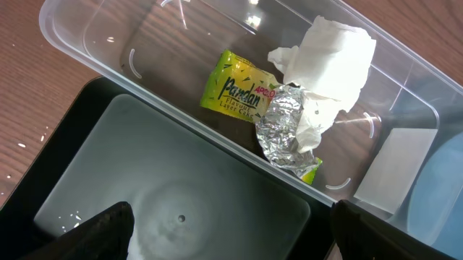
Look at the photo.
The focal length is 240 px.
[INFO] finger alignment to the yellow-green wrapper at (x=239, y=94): right: 0.6 cm; up: 0.4 cm
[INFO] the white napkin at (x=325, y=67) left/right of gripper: right
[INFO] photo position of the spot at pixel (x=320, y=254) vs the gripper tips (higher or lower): lower
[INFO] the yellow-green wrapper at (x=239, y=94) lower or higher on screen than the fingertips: higher
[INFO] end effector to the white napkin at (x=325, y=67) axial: 13.4 cm
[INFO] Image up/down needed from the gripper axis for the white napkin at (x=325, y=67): up
